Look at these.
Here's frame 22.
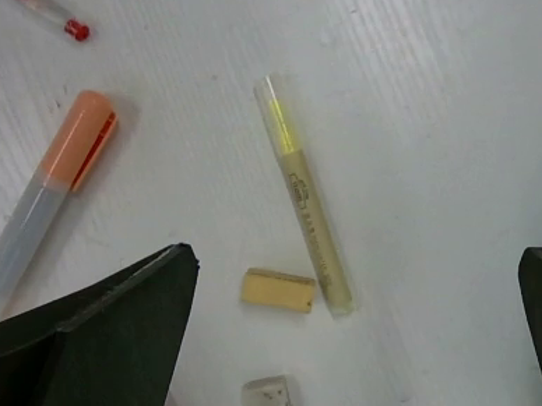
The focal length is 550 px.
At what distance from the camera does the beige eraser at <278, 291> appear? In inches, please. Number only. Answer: 9.6
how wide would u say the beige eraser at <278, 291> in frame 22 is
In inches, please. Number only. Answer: 0.6
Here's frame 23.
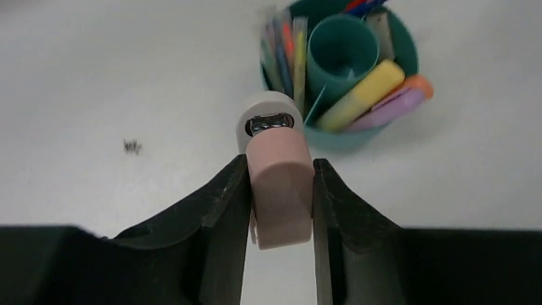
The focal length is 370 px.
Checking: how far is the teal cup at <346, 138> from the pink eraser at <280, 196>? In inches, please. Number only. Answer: 8.6
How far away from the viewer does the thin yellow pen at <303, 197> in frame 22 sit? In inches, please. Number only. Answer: 10.4
